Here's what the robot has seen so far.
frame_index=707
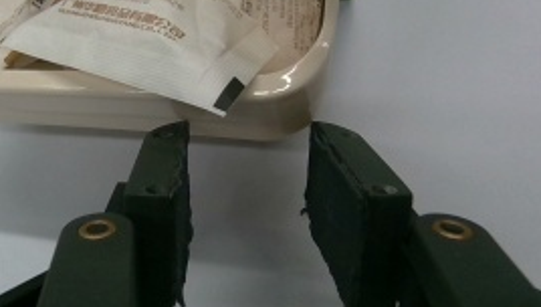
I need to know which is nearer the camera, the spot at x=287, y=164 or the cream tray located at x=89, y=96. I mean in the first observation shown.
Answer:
The cream tray located at x=89, y=96
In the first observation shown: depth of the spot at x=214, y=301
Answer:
0.123 metres
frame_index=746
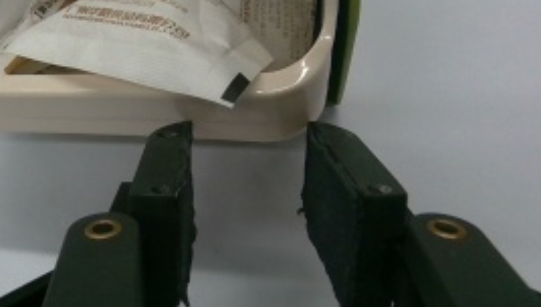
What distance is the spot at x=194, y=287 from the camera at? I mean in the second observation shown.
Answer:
0.135 metres
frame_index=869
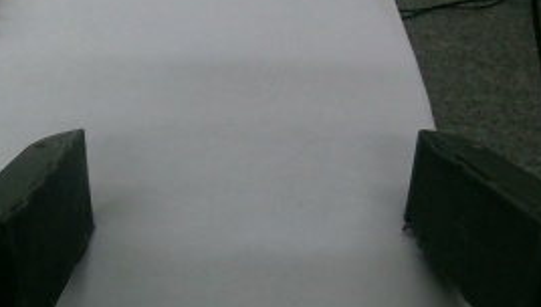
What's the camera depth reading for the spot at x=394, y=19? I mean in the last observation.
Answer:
0.147 metres
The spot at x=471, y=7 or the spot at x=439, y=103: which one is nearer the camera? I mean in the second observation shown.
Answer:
The spot at x=439, y=103
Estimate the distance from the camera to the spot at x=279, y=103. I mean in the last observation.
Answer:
0.126 metres
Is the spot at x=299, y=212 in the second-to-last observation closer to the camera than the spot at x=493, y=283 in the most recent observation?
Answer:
No
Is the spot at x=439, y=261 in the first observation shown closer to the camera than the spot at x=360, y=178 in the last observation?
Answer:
Yes
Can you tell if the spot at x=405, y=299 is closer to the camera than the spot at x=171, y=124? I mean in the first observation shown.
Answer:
Yes
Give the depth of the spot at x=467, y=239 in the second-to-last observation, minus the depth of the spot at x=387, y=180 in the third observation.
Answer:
-0.046 metres
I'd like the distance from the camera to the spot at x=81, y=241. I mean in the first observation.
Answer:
0.063 metres
